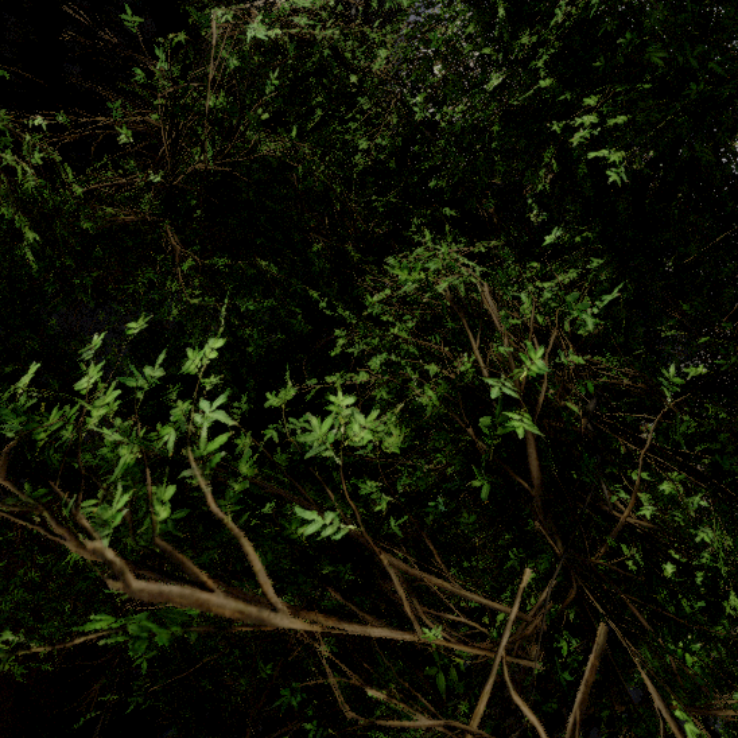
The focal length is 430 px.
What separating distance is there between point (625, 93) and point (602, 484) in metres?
2.62

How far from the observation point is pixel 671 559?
5.69ft

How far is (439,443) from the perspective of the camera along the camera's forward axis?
2035 millimetres

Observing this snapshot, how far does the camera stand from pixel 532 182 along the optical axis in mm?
3528

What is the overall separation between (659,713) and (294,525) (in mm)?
978

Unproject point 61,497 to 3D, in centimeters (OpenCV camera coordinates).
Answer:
(-59, 25, 87)

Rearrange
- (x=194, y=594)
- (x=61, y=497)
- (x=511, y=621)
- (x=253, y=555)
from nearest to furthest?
(x=194, y=594) < (x=253, y=555) < (x=61, y=497) < (x=511, y=621)

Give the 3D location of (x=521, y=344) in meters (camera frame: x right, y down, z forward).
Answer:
(1.08, -0.17, 2.96)

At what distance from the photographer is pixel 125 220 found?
9.65 ft

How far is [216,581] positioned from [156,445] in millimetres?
302

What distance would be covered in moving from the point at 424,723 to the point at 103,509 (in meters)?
0.69

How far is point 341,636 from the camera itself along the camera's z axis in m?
1.35

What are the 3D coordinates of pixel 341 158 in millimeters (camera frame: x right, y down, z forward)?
(-324, -2607, 5289)

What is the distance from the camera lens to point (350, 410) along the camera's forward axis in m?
1.10

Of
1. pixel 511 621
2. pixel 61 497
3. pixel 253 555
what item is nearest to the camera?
pixel 253 555

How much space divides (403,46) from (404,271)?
292cm

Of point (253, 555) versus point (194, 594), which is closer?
point (194, 594)

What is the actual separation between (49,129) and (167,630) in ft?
36.2

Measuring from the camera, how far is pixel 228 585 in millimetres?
882

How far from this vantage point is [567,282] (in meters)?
3.37

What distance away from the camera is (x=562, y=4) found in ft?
8.41

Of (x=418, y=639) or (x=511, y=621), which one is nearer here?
(x=418, y=639)

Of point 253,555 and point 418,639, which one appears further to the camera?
point 418,639
